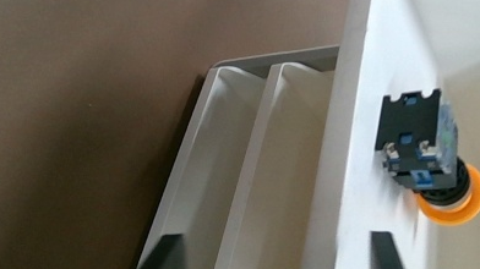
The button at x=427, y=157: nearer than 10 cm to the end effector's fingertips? yes
